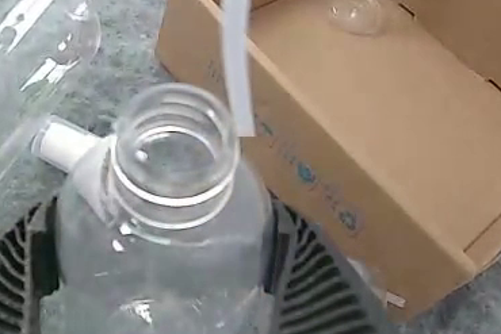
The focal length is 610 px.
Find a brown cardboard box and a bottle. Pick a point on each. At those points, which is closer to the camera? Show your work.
Brown cardboard box: at (424, 137), depth ≈ 29.7 cm
Bottle: at (163, 218), depth ≈ 10.9 cm
Comparison: 10.9 < 29.7
Answer: bottle
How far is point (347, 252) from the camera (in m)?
0.236
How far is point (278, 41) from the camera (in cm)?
31.5
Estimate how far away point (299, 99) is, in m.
0.220
